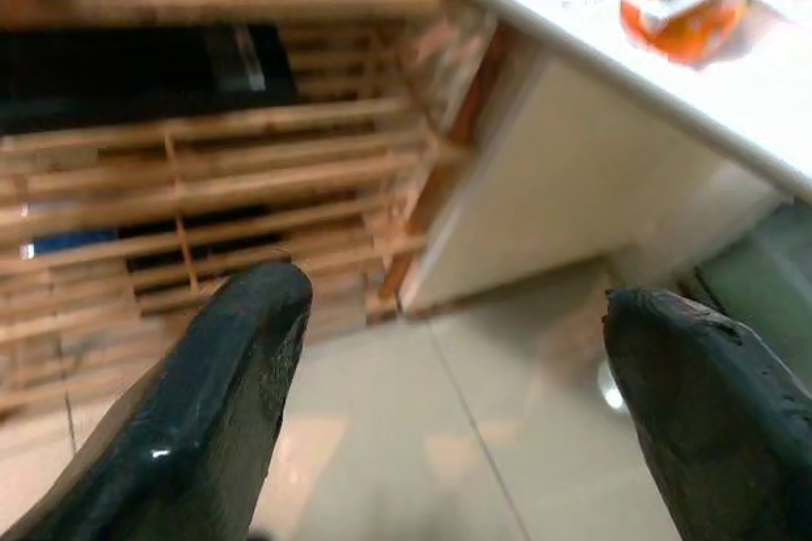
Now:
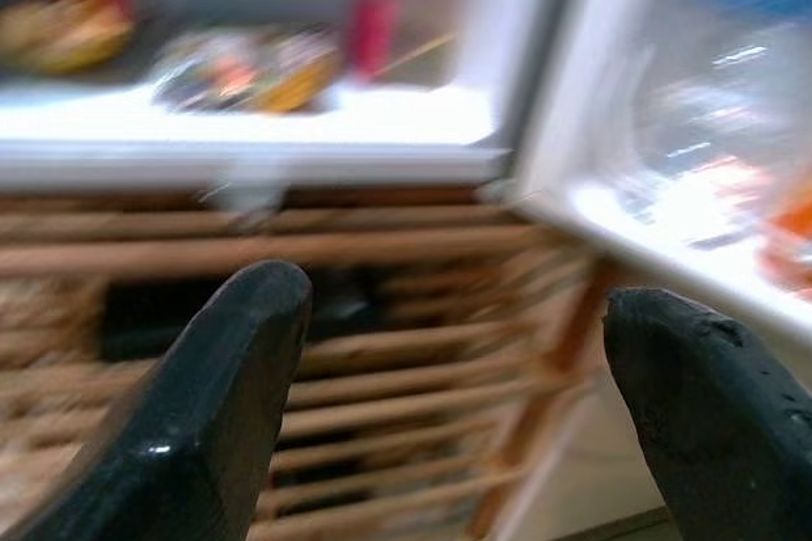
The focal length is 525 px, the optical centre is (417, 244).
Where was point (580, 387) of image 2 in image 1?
[479, 158]
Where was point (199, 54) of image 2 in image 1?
out of view
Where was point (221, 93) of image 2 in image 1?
out of view
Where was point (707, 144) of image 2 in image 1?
out of view
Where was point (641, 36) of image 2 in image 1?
out of view
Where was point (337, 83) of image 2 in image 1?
out of view
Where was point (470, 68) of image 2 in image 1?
out of view
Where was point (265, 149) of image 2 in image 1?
out of view
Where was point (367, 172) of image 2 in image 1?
out of view
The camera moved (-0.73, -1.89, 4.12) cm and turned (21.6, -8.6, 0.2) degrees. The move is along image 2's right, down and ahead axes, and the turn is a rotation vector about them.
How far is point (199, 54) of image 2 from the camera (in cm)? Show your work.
Same point in image 1: out of view, so can't triangulate
Depth by eye ≈ 36.3 cm
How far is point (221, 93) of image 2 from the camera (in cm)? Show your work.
Same point in image 1: out of view, so can't triangulate
Depth by eye ≈ 35.2 cm
